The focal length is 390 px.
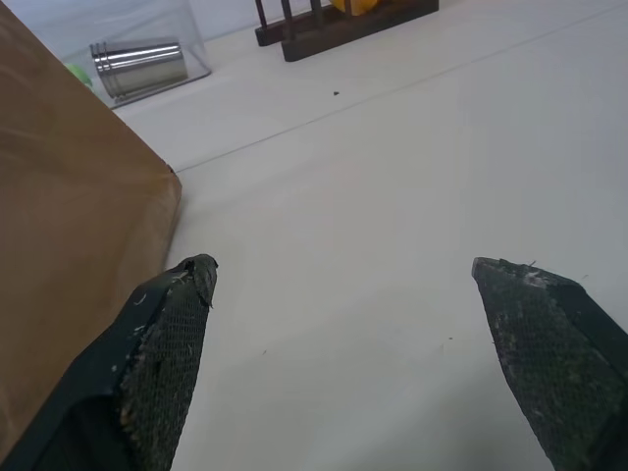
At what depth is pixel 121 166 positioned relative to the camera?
0.698ft

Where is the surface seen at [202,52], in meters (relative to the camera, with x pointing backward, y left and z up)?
(-0.459, 0.134, 0.223)

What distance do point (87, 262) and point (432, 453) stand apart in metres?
0.15

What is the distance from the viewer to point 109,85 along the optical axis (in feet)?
1.40

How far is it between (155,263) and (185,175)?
107 mm

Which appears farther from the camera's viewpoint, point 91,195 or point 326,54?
point 326,54

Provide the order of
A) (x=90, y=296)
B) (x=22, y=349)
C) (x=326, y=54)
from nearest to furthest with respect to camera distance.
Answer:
(x=22, y=349), (x=90, y=296), (x=326, y=54)

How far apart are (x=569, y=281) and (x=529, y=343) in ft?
0.05

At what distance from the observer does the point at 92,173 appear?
0.636 ft

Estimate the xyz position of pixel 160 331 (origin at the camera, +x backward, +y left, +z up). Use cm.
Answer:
(-6.8, 2.7, -1.6)

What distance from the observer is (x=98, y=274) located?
0.558 feet

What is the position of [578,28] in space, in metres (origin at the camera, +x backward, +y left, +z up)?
(-0.357, -0.243, 0.196)

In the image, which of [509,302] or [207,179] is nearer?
[509,302]

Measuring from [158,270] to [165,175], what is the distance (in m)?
0.07

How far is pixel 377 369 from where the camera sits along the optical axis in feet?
0.47

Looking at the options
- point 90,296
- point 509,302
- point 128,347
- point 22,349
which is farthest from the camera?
point 90,296

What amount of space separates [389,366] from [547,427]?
0.07 meters

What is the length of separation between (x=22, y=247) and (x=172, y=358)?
111 mm

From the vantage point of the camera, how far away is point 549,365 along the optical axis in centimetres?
7.1

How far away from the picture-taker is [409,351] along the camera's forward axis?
14.3 centimetres

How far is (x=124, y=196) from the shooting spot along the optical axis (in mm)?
207

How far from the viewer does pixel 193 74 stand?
0.46 m

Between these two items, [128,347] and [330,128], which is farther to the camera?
[330,128]
